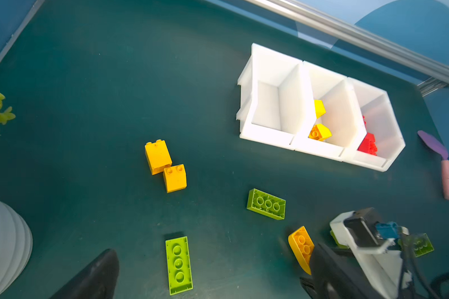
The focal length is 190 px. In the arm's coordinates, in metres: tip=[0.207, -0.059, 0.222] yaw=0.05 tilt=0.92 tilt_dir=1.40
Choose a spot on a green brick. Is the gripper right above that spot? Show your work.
Green brick: at (265, 204)
Going straight down, the gripper lands at: (169, 245)
Error right in the image ≈ 0.156 m
Error up in the image ≈ 0.056 m
Image right, in the arm's axes = (cos(yaw), sin(yaw)) = (cos(0.05), sin(0.05)) = (0.999, 0.050)
Image up, in the arm's axes = (-sin(yaw), cos(yaw)) = (-0.050, 0.999)
Move = error right × image right + error up × image up = 0.156 × (0.999, 0.050) + 0.056 × (-0.050, 0.999) = (0.153, 0.064) m
Target = tip + move = (0.207, -0.059) + (0.153, 0.064) = (0.360, 0.005) m
Length of the move = √(0.153² + 0.064²) = 0.166 m
Lined up (within 0.02 m)? 0.166 ≥ 0.02, so no
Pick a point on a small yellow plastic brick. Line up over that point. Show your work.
Small yellow plastic brick: at (158, 155)
Going straight down, the gripper lands at: (169, 245)
Error right in the image ≈ -0.029 m
Error up in the image ≈ 0.117 m
Image right, in the arm's axes = (cos(yaw), sin(yaw)) = (cos(0.05), sin(0.05)) = (0.999, 0.050)
Image up, in the arm's axes = (-sin(yaw), cos(yaw)) = (-0.050, 0.999)
Move = error right × image right + error up × image up = -0.029 × (0.999, 0.050) + 0.117 × (-0.050, 0.999) = (-0.035, 0.115) m
Target = tip + move = (0.207, -0.059) + (-0.035, 0.115) = (0.172, 0.056) m
Length of the move = √((-0.035)² + 0.115²) = 0.120 m
Lined up before moving (within 0.02 m)? 0.120 ≥ 0.02, so no
